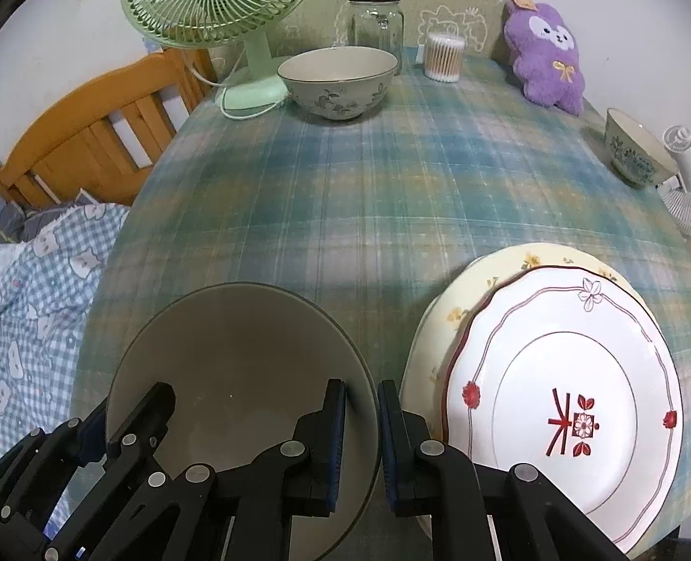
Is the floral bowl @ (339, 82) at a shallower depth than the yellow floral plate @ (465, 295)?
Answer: No
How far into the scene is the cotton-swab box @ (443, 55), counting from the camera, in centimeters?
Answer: 32.9
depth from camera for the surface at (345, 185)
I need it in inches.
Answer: 10.0
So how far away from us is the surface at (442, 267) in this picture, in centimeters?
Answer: 20.7
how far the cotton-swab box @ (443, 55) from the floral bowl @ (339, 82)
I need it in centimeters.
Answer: 22.4
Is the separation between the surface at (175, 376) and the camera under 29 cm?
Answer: Yes
